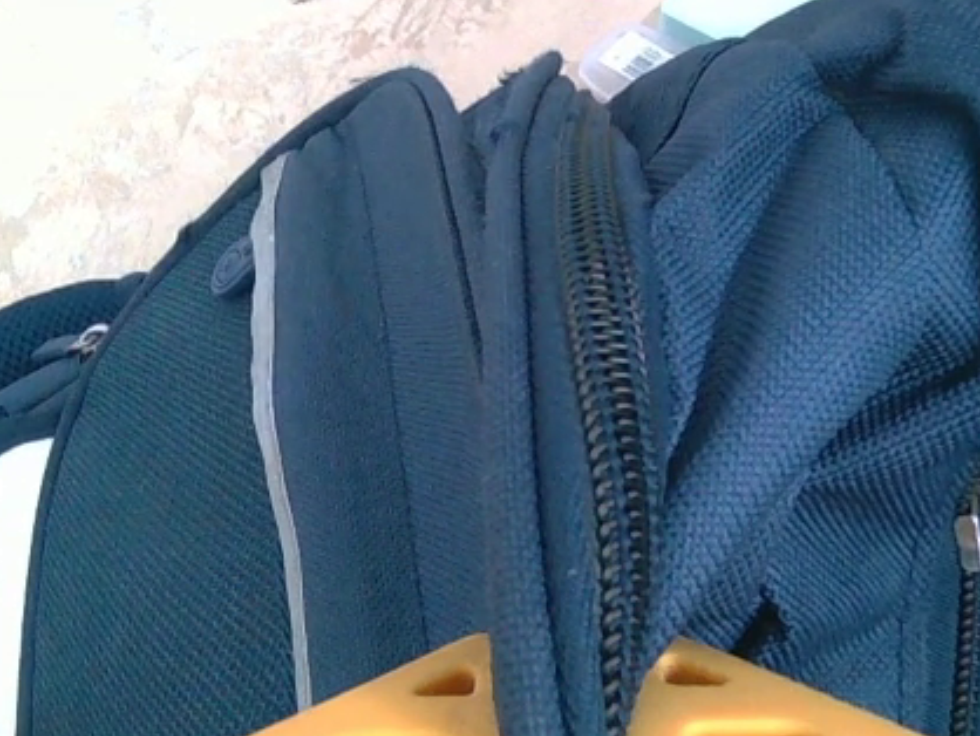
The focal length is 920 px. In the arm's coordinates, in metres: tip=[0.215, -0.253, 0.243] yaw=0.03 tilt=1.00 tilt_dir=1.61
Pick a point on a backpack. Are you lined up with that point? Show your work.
Backpack: pixel (826, 322)
Where the gripper would land if lowered vertically: (576, 685)
Offset right in the image ≈ 0.028 m
Offset up in the image ≈ 0.036 m
Image right, in the arm's axes = (cos(yaw), sin(yaw)) = (cos(0.03), sin(0.03)) = (1.000, 0.030)
Image up, in the arm's axes = (-sin(yaw), cos(yaw)) = (-0.030, 1.000)
Move = offset right × image right + offset up × image up = 0.028 × (1.000, 0.030) + 0.036 × (-0.030, 1.000) = (0.027, 0.037) m
Target = tip + move = (0.215, -0.253) + (0.027, 0.037) = (0.242, -0.216) m
Distance to move = √(0.027² + 0.037²) = 0.046 m
Lined up (within 0.02 m)? 0.046 ≥ 0.02, so no
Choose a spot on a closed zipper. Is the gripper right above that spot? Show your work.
Closed zipper: pixel (615, 418)
Where the gripper would land if lowered vertically: (576, 685)
Offset right in the image ≈ 0.004 m
Offset up in the image ≈ 0.019 m
Image right, in the arm's axes = (cos(yaw), sin(yaw)) = (cos(0.03), sin(0.03)) = (1.000, 0.030)
Image up, in the arm's axes = (-sin(yaw), cos(yaw)) = (-0.030, 1.000)
Move = offset right × image right + offset up × image up = 0.004 × (1.000, 0.030) + 0.019 × (-0.030, 1.000) = (0.003, 0.019) m
Target = tip + move = (0.215, -0.253) + (0.003, 0.019) = (0.218, -0.234) m
Distance to move = √(0.003² + 0.019²) = 0.019 m
Lined up (within 0.02 m)? 0.019 < 0.02, so yes
